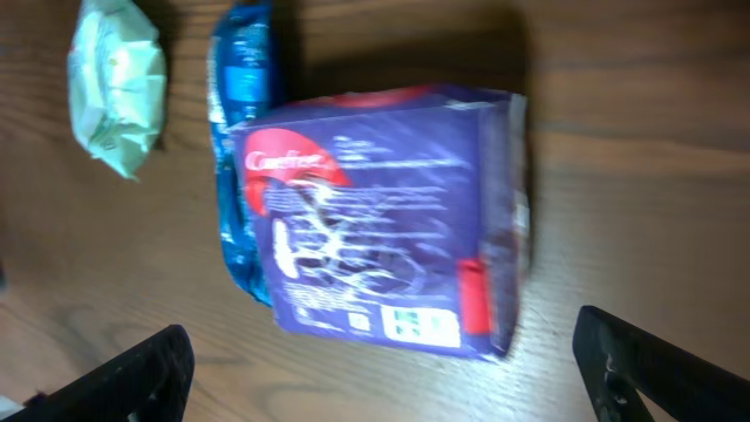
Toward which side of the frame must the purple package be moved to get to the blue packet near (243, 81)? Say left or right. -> Left
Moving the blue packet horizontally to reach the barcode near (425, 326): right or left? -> Right
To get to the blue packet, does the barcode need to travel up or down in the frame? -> Up
